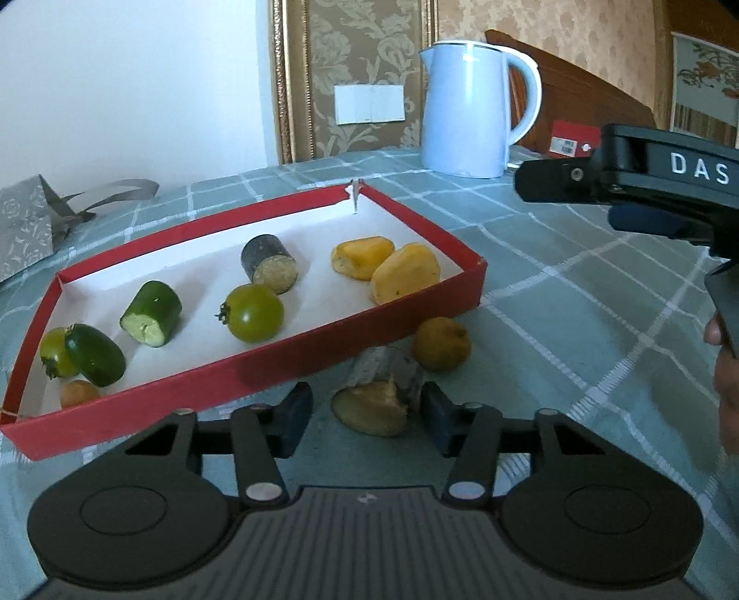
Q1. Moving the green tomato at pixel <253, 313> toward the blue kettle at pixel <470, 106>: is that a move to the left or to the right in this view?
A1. right

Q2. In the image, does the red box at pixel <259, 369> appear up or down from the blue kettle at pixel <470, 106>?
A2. down

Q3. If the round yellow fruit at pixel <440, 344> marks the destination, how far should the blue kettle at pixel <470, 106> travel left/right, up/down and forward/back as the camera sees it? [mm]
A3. left 125, down 333, back 287

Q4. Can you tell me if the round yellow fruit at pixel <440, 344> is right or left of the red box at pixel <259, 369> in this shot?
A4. right

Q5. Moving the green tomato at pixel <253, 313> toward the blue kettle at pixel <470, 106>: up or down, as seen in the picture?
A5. up

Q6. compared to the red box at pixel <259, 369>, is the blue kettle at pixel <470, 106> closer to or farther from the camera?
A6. farther

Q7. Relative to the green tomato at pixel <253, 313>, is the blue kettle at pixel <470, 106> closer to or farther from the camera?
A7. farther

